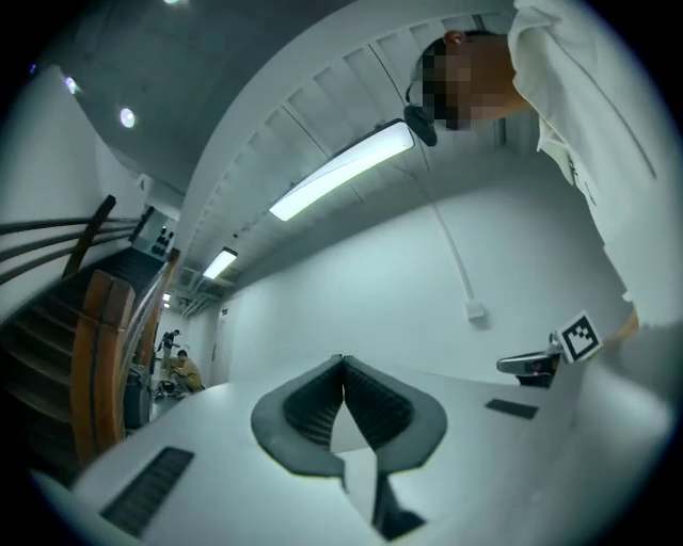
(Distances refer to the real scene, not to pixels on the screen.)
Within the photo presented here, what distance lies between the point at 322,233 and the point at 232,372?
249.9cm

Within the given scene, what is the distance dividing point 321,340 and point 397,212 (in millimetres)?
1259

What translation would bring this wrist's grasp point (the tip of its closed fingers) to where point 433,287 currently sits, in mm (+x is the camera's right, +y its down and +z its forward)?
(571, 30, 804)

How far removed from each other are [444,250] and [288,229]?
177.0 cm

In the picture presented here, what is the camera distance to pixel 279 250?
2345mm

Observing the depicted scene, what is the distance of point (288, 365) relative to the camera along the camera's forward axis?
1380 millimetres

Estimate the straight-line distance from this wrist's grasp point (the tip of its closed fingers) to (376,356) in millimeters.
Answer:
1008

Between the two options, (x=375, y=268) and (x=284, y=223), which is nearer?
(x=375, y=268)

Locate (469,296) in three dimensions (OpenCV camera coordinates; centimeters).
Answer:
(72.7, 13.0, 76.5)

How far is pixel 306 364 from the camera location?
1264 millimetres

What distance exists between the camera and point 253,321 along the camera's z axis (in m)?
2.061

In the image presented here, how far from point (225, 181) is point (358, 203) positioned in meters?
1.408

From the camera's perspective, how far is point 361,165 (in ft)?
3.069

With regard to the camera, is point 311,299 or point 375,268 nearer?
point 375,268

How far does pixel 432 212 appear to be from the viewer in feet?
3.572

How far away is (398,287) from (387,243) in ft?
1.249

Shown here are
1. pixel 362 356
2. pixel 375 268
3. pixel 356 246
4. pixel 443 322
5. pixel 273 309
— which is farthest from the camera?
pixel 273 309

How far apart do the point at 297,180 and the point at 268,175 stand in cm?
28.2

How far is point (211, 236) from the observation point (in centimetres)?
201.7

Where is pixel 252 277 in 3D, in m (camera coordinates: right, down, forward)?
(-1.541, 0.067, 2.622)

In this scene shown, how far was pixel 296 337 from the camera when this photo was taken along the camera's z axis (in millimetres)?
1458

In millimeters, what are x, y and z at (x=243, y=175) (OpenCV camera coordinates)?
(-932, -956, 1277)

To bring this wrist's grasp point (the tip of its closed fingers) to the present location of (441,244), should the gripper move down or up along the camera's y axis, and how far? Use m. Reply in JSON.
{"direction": "up", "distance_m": 0.251}

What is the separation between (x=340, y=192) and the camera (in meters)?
1.521

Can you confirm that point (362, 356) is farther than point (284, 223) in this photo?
No

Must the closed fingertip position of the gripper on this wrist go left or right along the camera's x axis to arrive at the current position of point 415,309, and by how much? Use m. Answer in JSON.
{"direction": "right", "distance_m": 0.459}

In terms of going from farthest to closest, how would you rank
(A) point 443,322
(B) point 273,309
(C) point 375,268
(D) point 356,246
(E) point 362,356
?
(B) point 273,309, (D) point 356,246, (C) point 375,268, (E) point 362,356, (A) point 443,322
